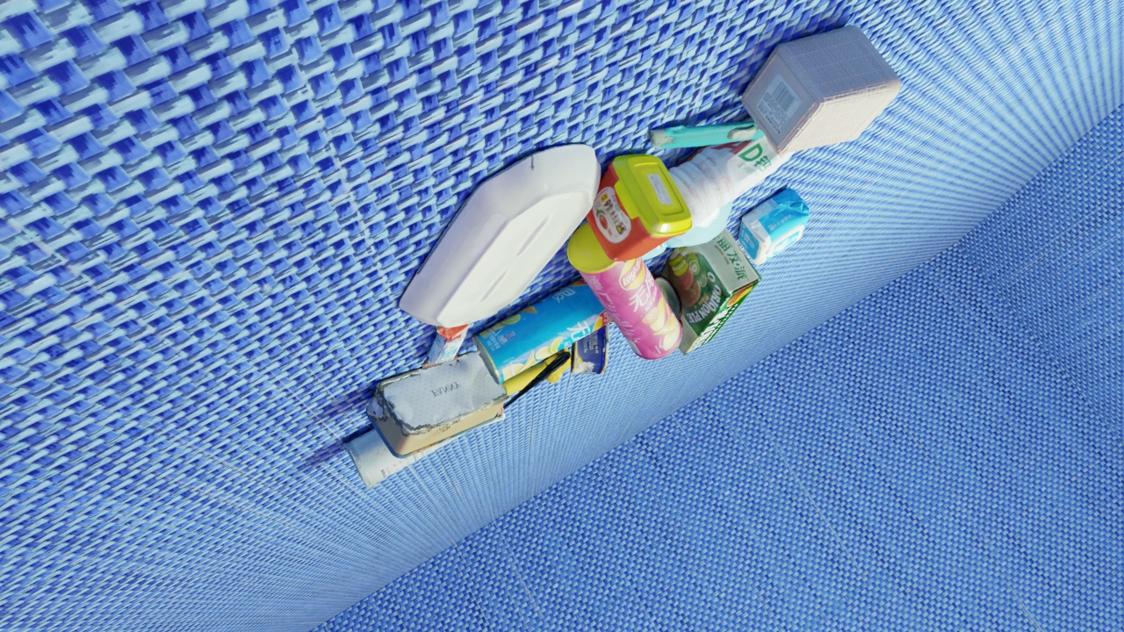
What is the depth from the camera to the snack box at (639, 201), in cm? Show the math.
Edge pixels: (611, 161), (658, 246)
Physical size across the line of sight: about 9.7 cm
Size in pixels = sqrt((658 - 611)^2 + (246 - 161)^2) = 97 px
Focal length: about 810 px
Depth = focal length * physical size / size in pixels = 810 * 9.7 / 97 = 81.0 cm
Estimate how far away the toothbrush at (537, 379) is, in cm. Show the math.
Edge pixels: (505, 408), (569, 351)
Physical size across the line of sight: about 12.9 cm
Size in pixels = sqrt((569 - 505)^2 + (408 - 351)^2) = 86 px
Depth = focal length * physical size / size in pixels = 810 * 12.9 / 86 = 121.5 cm
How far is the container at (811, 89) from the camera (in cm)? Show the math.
Edge pixels: (765, 137), (874, 47)
Physical size across the line of sight: about 14.0 cm
Size in pixels = sqrt((874 - 765)^2 + (137 - 47)^2) = 141 px
Depth = focal length * physical size / size in pixels = 810 * 14.0 / 141 = 80.4 cm
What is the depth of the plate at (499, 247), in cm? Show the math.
Edge pixels: (579, 144), (433, 326)
Physical size across the line of sight: about 22.7 cm
Size in pixels = sqrt((579 - 433)^2 + (326 - 144)^2) = 233 px
Depth = focal length * physical size / size in pixels = 810 * 22.7 / 233 = 78.9 cm
